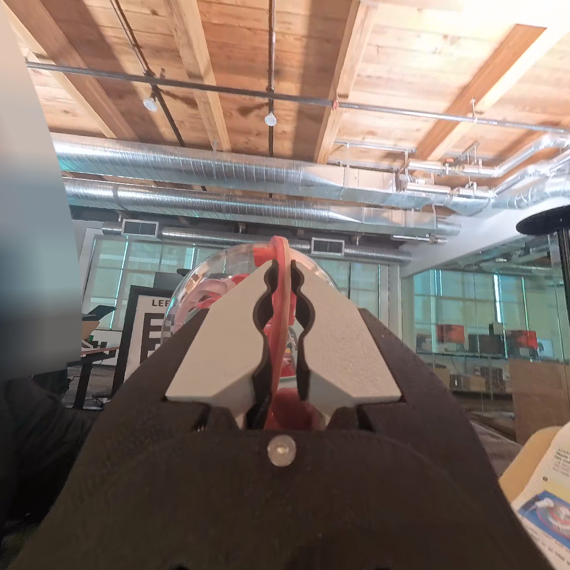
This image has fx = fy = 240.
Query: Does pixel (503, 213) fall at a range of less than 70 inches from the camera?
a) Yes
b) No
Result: b)
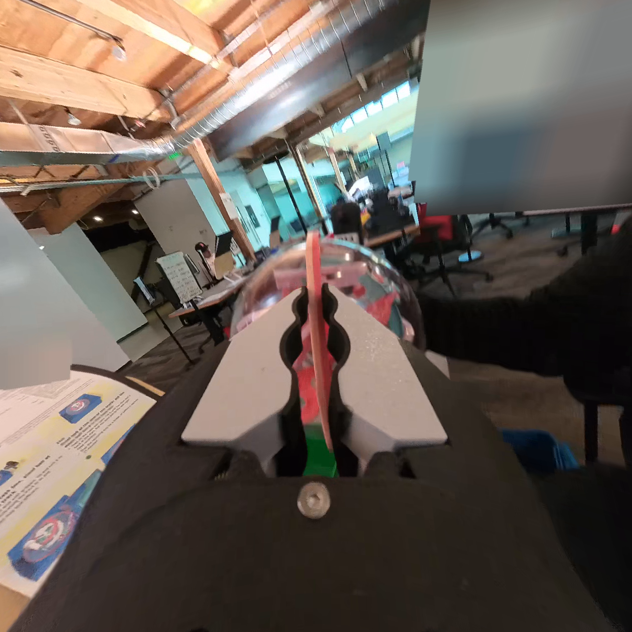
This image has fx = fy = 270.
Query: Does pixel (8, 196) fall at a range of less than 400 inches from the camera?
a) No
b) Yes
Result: b)
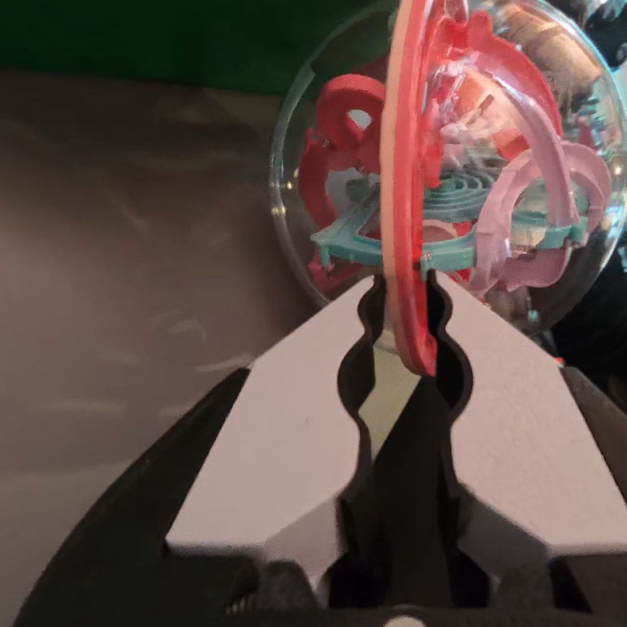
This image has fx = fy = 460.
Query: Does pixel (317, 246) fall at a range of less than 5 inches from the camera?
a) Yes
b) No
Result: b)
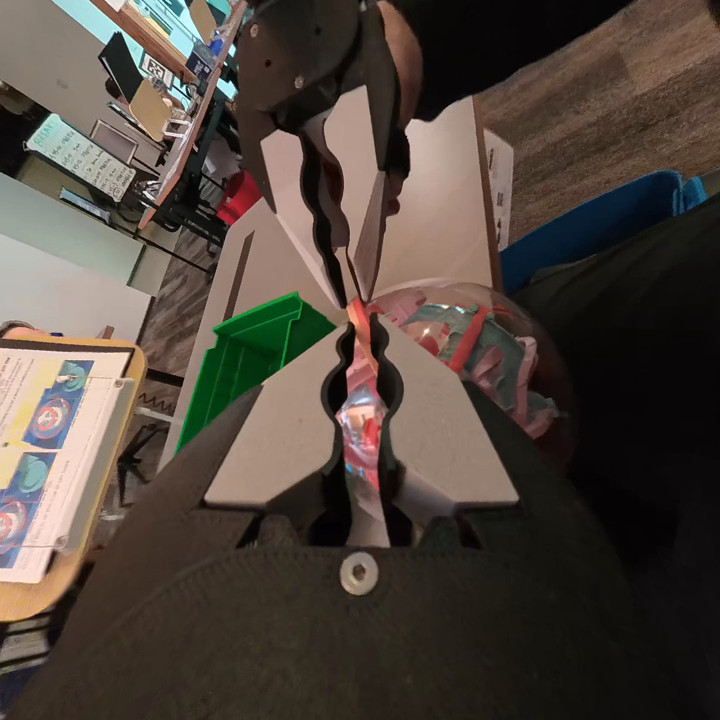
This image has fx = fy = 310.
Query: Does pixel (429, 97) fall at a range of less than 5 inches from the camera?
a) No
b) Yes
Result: a)
